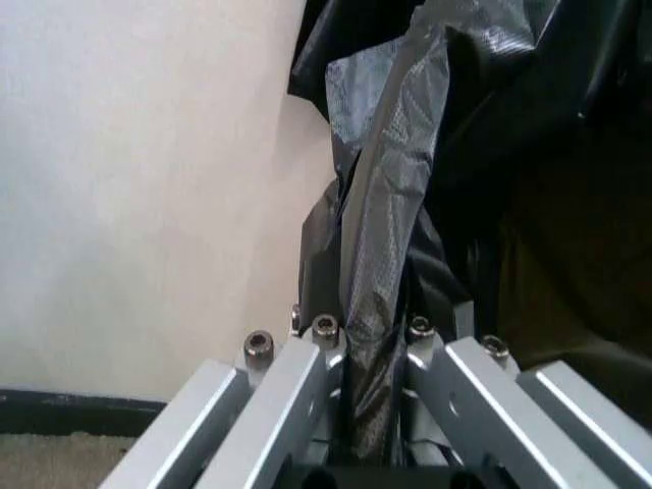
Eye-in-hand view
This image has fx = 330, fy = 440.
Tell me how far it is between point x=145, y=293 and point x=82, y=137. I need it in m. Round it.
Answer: 0.14 m
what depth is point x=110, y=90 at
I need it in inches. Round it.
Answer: 11 in
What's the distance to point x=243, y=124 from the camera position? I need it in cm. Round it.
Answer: 32 cm
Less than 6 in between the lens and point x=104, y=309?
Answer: no
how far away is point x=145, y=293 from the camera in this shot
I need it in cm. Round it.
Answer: 37 cm
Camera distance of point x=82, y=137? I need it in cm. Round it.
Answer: 29 cm
